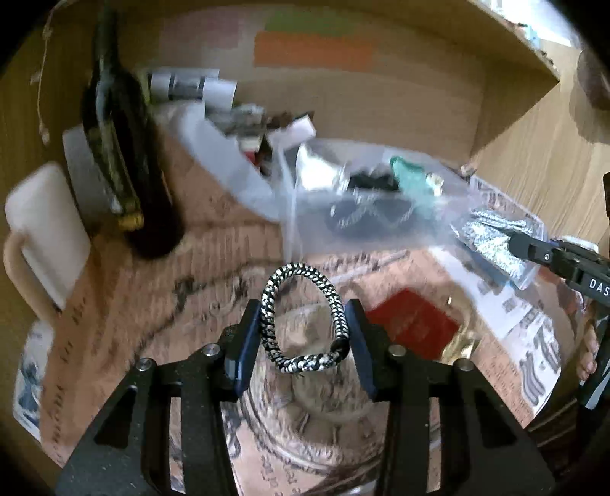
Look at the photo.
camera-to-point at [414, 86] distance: 0.354 m
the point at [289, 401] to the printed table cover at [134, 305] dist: 0.166 m
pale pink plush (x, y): pale pink plush not found
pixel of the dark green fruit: not visible
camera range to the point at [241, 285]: 0.204 m
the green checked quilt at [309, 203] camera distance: not in the image
